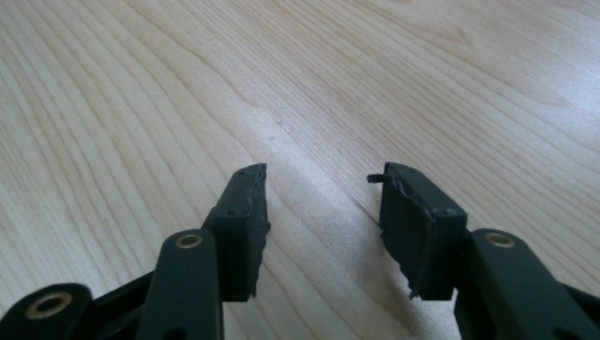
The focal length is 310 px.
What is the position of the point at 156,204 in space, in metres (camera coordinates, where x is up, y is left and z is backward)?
(-0.013, 0.054, -0.116)

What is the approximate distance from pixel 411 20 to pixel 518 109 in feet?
0.21

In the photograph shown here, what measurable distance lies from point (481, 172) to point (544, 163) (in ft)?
0.08

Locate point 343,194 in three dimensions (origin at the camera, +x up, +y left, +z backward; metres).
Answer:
(-0.009, -0.016, -0.115)

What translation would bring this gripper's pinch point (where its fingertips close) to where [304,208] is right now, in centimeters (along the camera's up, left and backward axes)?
(-0.8, 0.7, -0.1)

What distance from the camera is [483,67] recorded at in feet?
0.44

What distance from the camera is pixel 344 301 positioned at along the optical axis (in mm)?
100

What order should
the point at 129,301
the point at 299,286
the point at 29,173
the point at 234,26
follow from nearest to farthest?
1. the point at 129,301
2. the point at 299,286
3. the point at 29,173
4. the point at 234,26

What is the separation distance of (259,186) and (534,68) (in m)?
0.13

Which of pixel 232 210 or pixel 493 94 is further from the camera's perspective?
pixel 493 94

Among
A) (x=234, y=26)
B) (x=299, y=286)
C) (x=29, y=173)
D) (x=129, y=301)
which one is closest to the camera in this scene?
(x=129, y=301)

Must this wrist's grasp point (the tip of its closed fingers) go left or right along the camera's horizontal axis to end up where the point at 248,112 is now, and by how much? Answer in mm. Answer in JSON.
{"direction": "left", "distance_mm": 30}

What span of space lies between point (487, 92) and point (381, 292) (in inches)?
3.73

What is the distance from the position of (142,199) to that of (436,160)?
0.374 ft

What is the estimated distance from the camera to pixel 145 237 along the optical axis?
0.11m

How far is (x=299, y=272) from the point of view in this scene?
0.10m

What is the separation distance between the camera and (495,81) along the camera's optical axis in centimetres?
13.2

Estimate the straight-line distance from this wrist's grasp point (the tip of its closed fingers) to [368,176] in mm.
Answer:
17

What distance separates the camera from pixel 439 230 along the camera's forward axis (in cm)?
6.6

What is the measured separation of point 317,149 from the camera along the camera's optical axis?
0.402 feet

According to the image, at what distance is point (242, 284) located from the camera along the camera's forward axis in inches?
2.70

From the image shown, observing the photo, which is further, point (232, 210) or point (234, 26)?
point (234, 26)

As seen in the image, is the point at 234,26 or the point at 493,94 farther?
the point at 234,26

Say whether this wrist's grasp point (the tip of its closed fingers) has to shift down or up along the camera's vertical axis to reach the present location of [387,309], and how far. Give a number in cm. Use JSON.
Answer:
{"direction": "down", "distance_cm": 3.9}

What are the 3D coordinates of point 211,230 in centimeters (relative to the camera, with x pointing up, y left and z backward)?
(-1.3, 1.9, -6.6)

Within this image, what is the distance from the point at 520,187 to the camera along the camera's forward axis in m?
0.11
